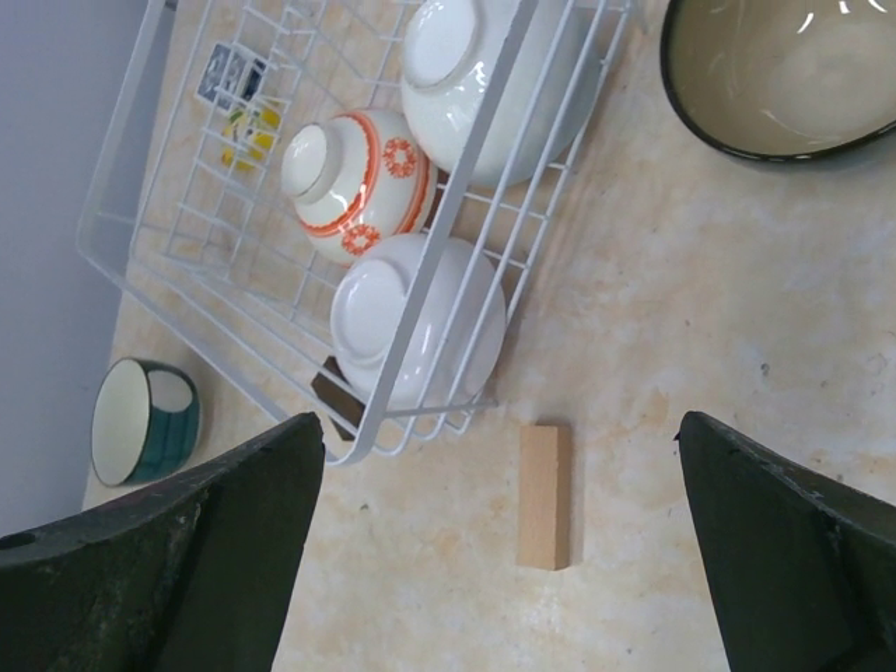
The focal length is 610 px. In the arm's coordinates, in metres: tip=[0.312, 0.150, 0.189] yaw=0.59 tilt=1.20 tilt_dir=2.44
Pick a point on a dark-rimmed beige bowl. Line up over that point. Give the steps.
Dark-rimmed beige bowl: pixel (798, 76)
Where the gripper would land: (720, 456)
Gap right in the image: about 0.058 m
Gap up in the image: about 0.171 m
Image right, in the arm's axes = (cos(yaw), sin(yaw)) = (cos(0.59), sin(0.59)) = (0.831, 0.556)
Image up, in the arm's axes = (-sin(yaw), cos(yaw)) = (-0.556, 0.831)
Move = gap right * image right + gap up * image up = 0.058 * (0.831, 0.556) + 0.171 * (-0.556, 0.831) = (-0.047, 0.174) m
Target = tip + move = (0.312, 0.150) + (-0.047, 0.174) = (0.265, 0.324) m
Distance to move = sqrt((-0.047)^2 + 0.174^2) = 0.180 m
Lined up to begin with (within 0.02 m)? 0.180 >= 0.02, so no
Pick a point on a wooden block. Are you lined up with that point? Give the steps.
Wooden block: pixel (548, 454)
Where the gripper would land: (720, 456)
Gap right in the image: about -0.087 m
Gap up in the image: about 0.003 m
Image right, in the arm's axes = (cos(yaw), sin(yaw)) = (cos(0.59), sin(0.59)) = (0.831, 0.556)
Image up, in the arm's axes = (-sin(yaw), cos(yaw)) = (-0.556, 0.831)
Move = gap right * image right + gap up * image up = -0.087 * (0.831, 0.556) + 0.003 * (-0.556, 0.831) = (-0.074, -0.046) m
Target = tip + move = (0.312, 0.150) + (-0.074, -0.046) = (0.238, 0.104) m
Distance to move = sqrt((-0.074)^2 + (-0.046)^2) = 0.087 m
Lined up (within 0.02 m)? 0.087 >= 0.02, so no
